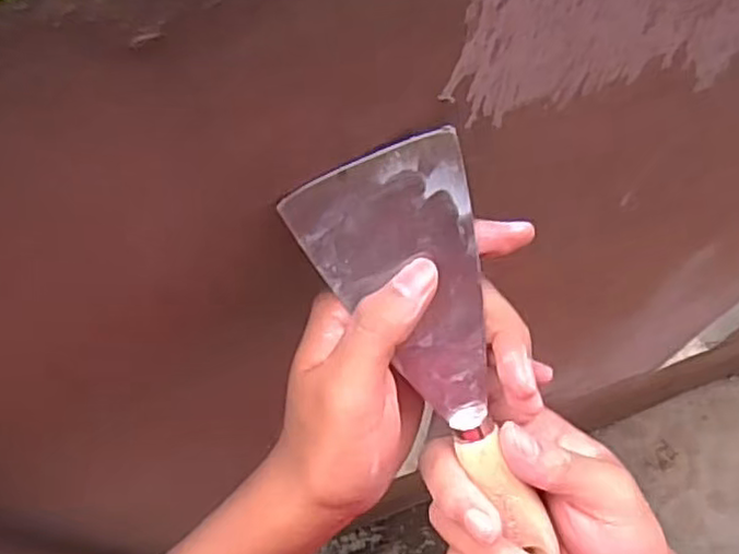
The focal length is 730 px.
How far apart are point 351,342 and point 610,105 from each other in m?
0.16

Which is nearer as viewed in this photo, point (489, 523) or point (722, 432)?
point (489, 523)

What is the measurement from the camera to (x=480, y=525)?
0.28 metres

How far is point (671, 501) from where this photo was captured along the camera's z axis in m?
1.44

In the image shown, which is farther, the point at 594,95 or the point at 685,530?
the point at 685,530

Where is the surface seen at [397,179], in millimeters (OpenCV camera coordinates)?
(11, -37, 279)

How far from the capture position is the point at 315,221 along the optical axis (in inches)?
11.16

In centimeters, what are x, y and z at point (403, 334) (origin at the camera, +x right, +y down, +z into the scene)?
(1.3, 2.2, 27.4)

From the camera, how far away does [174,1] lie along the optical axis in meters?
0.18

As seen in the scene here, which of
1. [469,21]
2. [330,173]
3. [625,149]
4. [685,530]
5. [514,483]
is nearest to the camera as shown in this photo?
[469,21]

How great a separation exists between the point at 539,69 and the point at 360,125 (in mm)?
73

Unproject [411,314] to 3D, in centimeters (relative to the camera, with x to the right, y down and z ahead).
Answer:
(1.6, 1.4, 27.5)

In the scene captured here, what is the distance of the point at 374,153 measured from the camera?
0.905 feet

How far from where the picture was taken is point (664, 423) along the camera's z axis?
4.972ft

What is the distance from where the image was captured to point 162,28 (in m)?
0.19

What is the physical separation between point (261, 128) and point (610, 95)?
15.7 centimetres

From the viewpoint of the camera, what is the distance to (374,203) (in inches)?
11.07

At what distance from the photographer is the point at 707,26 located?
0.29 m

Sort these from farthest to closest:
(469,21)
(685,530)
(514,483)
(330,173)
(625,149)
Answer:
(685,530) → (625,149) → (514,483) → (330,173) → (469,21)

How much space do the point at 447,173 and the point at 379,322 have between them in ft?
0.21

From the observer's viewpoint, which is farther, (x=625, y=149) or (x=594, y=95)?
(x=625, y=149)

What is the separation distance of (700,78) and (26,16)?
28.1 centimetres

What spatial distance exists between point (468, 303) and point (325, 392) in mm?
68
